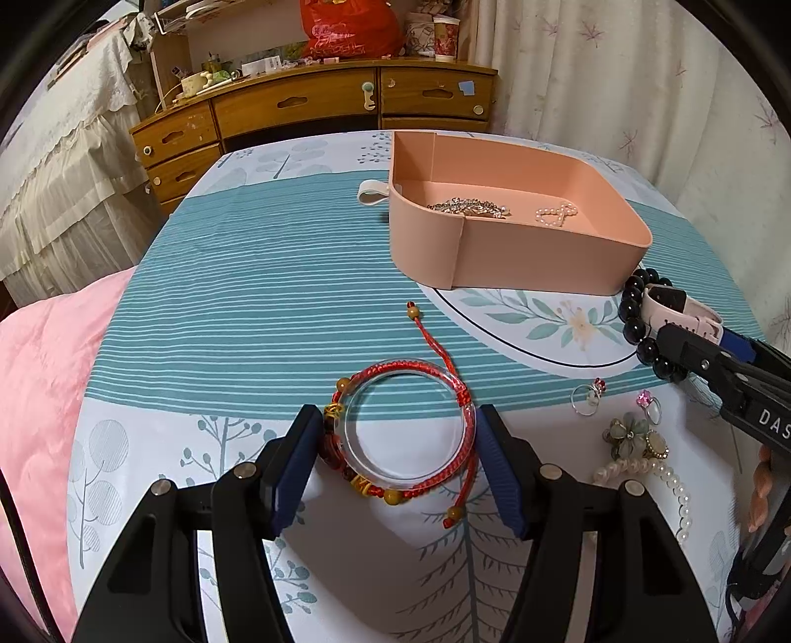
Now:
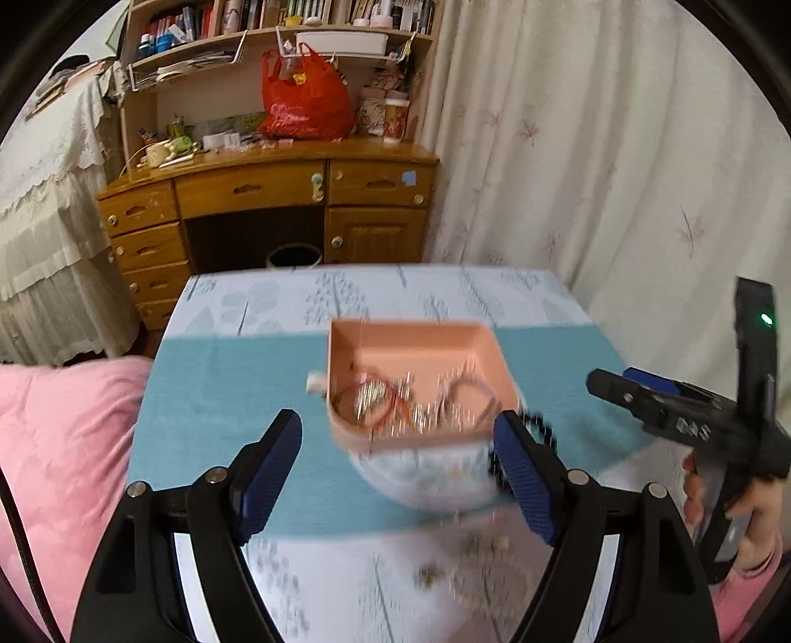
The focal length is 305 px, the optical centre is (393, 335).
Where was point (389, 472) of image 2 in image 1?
[488, 311]
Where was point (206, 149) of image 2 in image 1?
[246, 75]
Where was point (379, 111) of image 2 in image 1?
[428, 33]
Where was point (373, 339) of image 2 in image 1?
[447, 168]
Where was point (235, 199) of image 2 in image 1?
[279, 112]
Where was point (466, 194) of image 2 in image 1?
[531, 98]
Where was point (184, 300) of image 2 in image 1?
[213, 169]
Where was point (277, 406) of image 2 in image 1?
[315, 231]
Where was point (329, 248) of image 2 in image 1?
hidden
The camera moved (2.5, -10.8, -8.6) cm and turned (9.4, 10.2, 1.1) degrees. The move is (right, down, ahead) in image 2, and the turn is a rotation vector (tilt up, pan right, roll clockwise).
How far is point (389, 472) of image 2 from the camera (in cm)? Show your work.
Match in image 1: (488, 311)
Lens distortion: too large to triangulate
Estimated depth ~ 25.0 cm
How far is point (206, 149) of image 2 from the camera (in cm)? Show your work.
Match in image 1: (246, 75)
Lens distortion: too large to triangulate
Estimated depth ~ 80.0 cm
